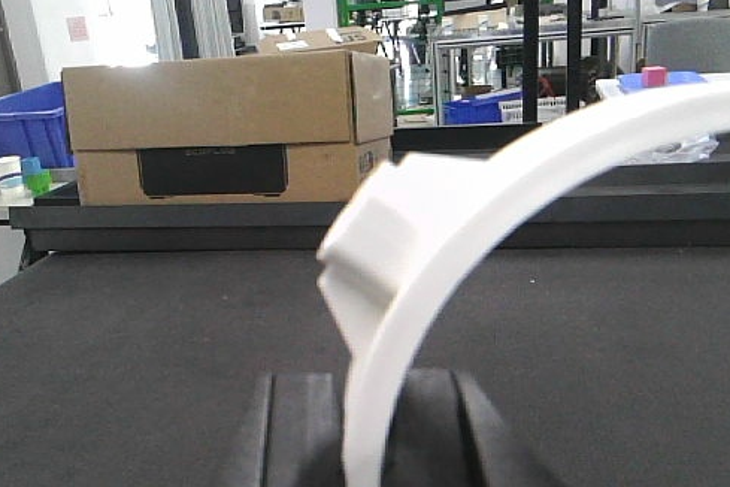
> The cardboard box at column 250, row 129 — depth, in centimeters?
108cm
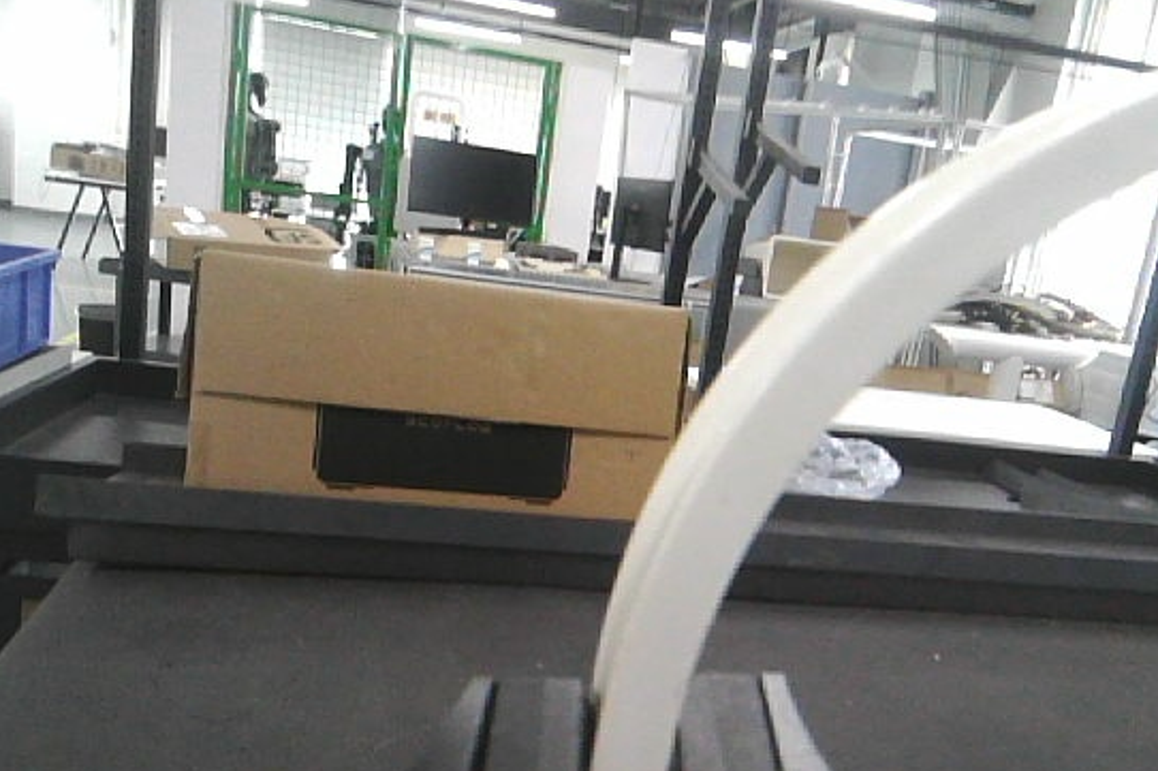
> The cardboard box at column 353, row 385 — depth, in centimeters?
96cm
